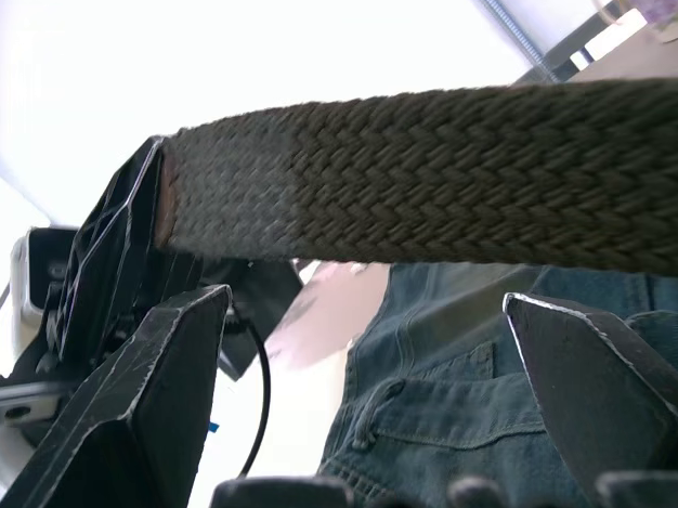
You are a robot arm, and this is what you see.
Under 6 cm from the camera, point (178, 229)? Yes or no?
no

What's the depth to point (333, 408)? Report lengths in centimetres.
Roughly 40.9 cm from the viewpoint.

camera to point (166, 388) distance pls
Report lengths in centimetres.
Its depth is about 6.6 cm.

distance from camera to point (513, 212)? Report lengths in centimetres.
About 8.3 cm.

